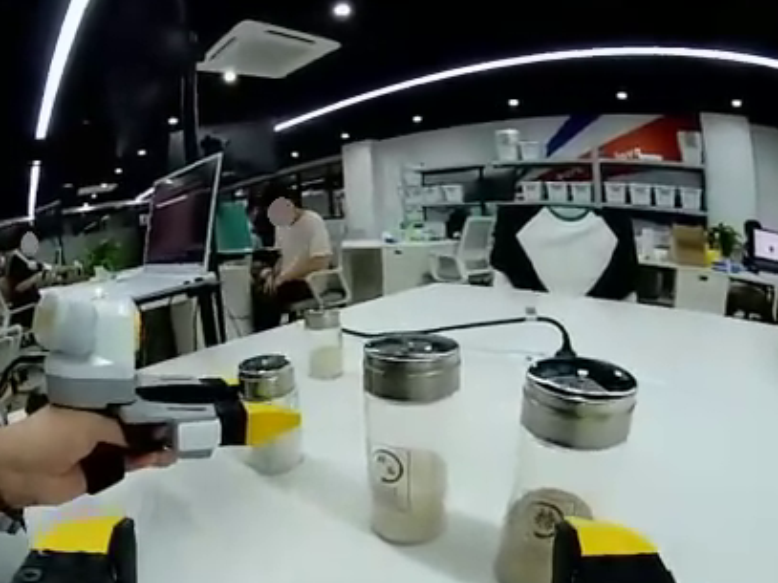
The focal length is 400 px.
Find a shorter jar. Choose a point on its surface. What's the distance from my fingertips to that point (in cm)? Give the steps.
Where the fingertips would meet: at (378, 507), depth ≈ 12.8 cm
Shorter jar: at (410, 367), depth ≈ 19.6 cm
Ahead = object depth - fingertip depth = 19.6 - 12.8 = 6.8 cm
Right of the fingertips ≈ 2.1 cm
Down from the fingertips ≈ -4.3 cm
Distance = sqrt(ahead^2 + right^2 + down^2) = sqrt(6.8^2 + 2.1^2 + (-4.3)^2) = 8.3 cm
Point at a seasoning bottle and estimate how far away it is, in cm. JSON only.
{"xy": [580, 400], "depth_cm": 13.6}
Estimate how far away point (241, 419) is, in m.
0.27
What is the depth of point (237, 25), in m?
2.10
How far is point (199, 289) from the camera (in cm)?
71.4
